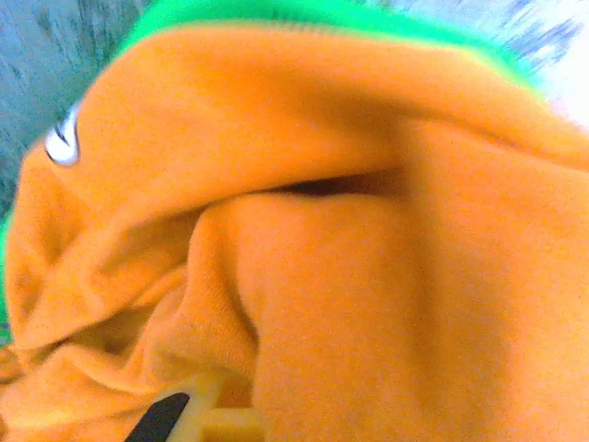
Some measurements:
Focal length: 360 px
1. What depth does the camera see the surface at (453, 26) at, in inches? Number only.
9
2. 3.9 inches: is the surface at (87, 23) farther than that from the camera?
yes
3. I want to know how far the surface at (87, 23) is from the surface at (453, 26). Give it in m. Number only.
0.23
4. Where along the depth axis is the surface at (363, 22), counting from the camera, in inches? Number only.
9
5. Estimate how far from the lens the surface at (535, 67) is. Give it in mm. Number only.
240
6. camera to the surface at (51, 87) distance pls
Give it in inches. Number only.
9
